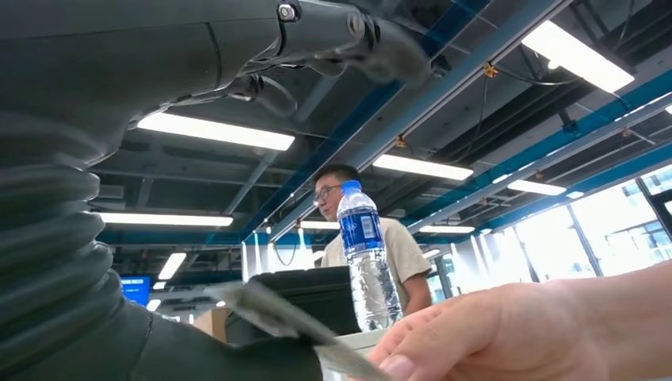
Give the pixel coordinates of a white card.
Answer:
(277, 317)

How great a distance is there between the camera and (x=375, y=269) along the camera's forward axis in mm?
476
